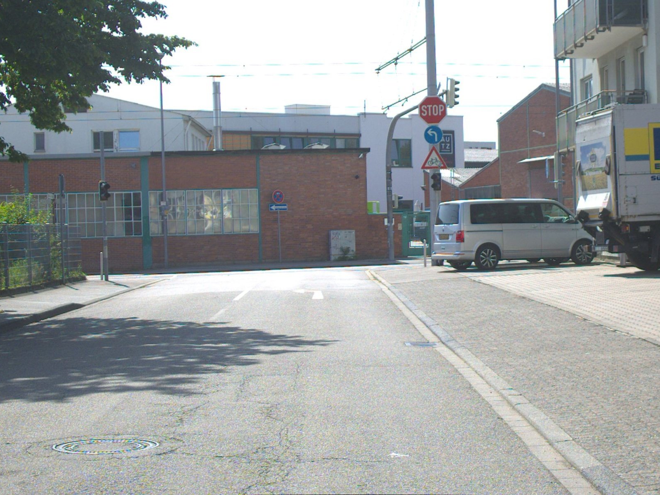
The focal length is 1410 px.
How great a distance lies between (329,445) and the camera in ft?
31.6

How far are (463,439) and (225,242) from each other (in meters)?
53.6

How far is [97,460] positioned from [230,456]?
0.85 metres

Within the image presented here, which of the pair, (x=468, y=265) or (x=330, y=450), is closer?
(x=330, y=450)

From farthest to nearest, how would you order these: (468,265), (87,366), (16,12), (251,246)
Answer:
(251,246), (468,265), (16,12), (87,366)

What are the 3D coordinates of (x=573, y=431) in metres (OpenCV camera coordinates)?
(1.73, 1.30, 10.02)

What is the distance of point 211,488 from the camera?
810cm

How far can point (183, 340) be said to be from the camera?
61.1 ft

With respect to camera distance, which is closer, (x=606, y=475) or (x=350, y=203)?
(x=606, y=475)

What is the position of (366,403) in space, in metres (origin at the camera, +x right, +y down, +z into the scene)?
(0.31, 1.31, 11.97)

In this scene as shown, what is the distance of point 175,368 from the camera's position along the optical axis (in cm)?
1486

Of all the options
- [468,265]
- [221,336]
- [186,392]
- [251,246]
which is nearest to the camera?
[186,392]

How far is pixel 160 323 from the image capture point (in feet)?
73.5

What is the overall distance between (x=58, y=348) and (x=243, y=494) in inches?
432

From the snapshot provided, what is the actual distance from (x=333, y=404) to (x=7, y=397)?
10.3 ft

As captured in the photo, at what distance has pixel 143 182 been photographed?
205 feet

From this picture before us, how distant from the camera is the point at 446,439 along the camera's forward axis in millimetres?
9934

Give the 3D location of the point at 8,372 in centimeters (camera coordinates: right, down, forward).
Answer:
(-346, 134, 1529)

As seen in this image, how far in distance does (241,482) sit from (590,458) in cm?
222

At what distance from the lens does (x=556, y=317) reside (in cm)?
2029

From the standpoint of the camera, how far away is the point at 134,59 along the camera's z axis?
23021 mm

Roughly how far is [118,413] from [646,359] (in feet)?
18.3

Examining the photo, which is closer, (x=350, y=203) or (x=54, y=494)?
(x=54, y=494)
